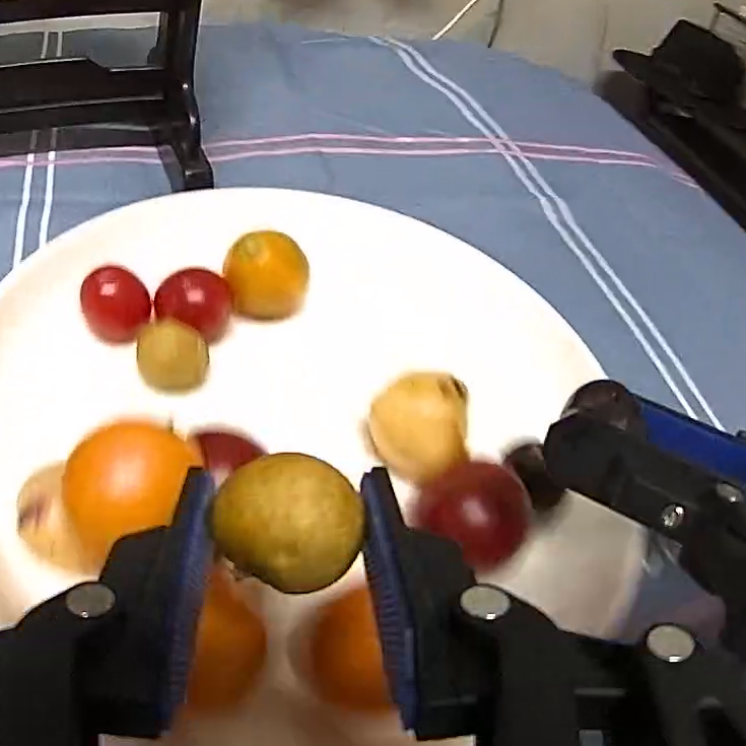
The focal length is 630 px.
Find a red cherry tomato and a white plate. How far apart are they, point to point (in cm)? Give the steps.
Red cherry tomato: at (112, 296), depth ≈ 23.7 cm
White plate: at (399, 296), depth ≈ 28.7 cm
Offset in the image plane ≈ 12.0 cm
Depth offset = 28.7 − 23.7 = 5.0 cm
Straight-line distance = √(offset in the image plane² + depth offset²) = √(12.0² + 5.0²) = 13.0 cm
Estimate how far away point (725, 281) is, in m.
0.35
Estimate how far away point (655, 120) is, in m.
1.05
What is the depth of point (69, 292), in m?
0.24
